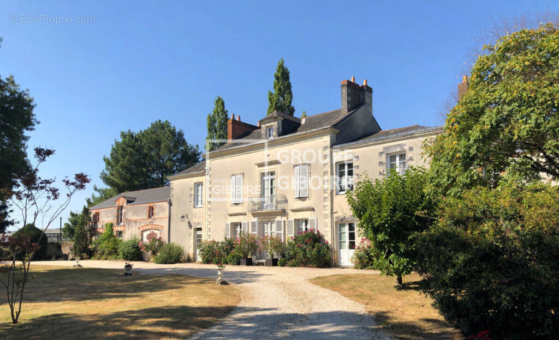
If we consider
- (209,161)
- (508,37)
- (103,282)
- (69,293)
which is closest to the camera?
(508,37)

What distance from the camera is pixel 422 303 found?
26.7ft

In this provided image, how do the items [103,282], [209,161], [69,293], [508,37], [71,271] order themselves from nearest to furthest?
[508,37]
[69,293]
[103,282]
[71,271]
[209,161]

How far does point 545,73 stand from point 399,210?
3.82 metres

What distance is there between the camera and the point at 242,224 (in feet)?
65.0

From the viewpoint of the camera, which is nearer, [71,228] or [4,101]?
[4,101]

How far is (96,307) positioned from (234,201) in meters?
12.0

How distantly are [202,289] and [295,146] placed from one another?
924 centimetres

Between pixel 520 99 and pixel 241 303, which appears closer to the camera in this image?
pixel 520 99

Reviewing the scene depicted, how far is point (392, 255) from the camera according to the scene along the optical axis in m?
9.27

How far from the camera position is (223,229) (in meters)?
20.6

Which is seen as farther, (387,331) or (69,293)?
(69,293)

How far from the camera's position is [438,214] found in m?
6.97

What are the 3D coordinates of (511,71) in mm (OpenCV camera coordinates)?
(4360, -1864, 7656)

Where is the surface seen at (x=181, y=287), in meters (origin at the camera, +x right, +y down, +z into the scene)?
(-2.62, 3.16, 10.87)

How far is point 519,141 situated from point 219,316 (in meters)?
6.29

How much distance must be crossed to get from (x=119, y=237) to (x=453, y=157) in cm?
2475

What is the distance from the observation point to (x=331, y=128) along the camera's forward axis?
16844 mm

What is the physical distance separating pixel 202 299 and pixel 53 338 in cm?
328

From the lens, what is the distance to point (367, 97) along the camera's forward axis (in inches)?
772

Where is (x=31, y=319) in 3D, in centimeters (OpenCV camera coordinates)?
(-455, 276, 748)

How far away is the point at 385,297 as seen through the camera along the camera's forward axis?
897 centimetres

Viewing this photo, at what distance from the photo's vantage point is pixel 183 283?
1188cm
